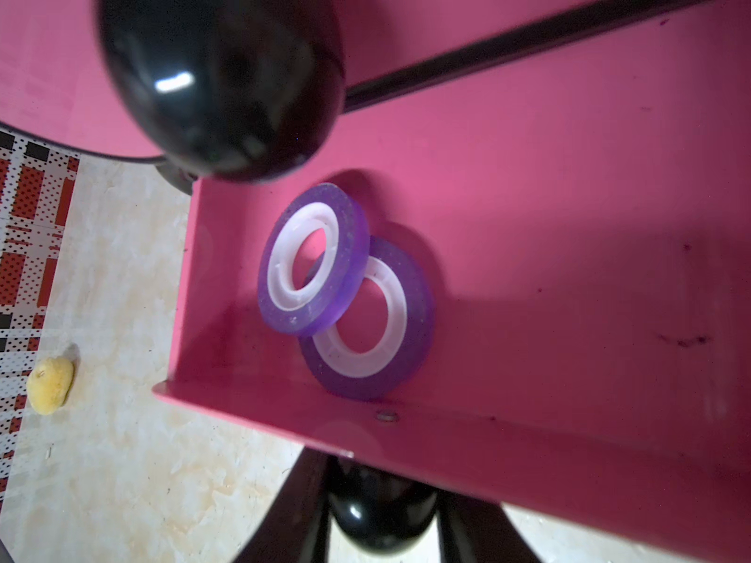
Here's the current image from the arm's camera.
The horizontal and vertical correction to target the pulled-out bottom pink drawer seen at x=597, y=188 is 56 millimetres to the right and 70 millimetres up.
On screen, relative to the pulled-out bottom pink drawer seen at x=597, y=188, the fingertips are lower.
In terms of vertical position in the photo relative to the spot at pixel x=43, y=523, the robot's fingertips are further up.
